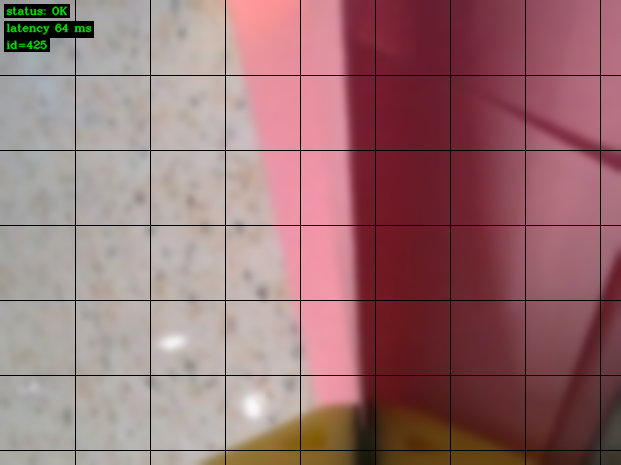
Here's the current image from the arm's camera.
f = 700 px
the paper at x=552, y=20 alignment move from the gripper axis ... Right by 2 centimetres and up by 5 centimetres.
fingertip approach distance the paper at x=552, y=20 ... 1 centimetre.
